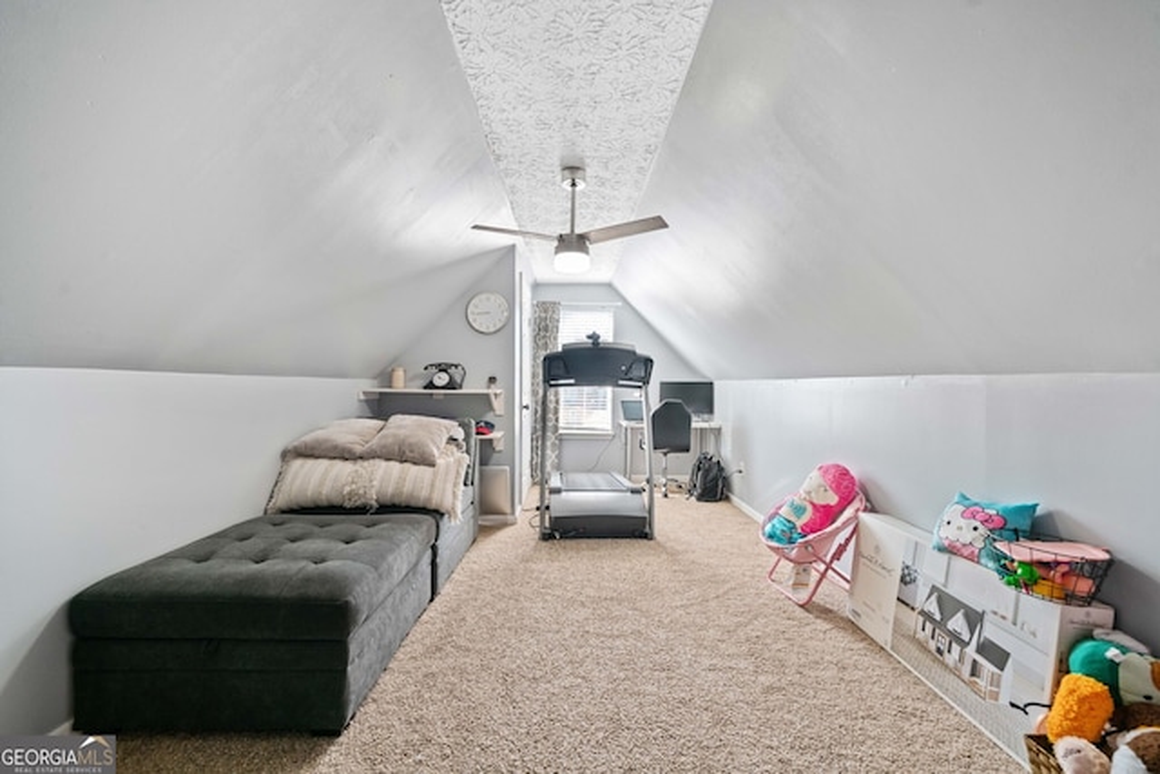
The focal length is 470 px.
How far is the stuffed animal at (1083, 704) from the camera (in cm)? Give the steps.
Edges: (1047, 711), (1114, 711)
True size ≈ 19.2 cm
Size in the image = 1114 - 1047 = 67 px
Distance from the camera = focal length · true size / size in the image = 470 · 19.2 / 67 = 134.7 cm
